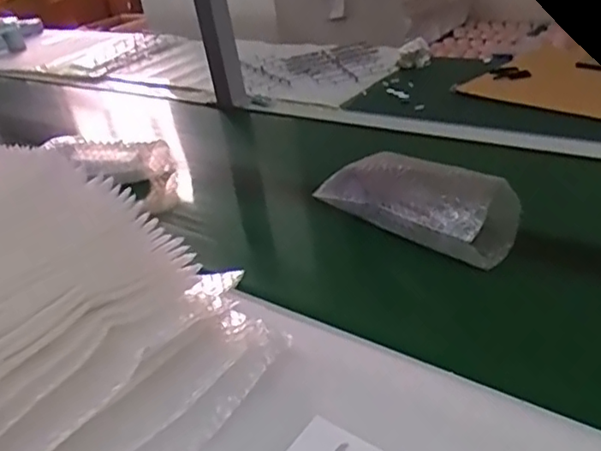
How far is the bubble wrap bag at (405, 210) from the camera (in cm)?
63.1
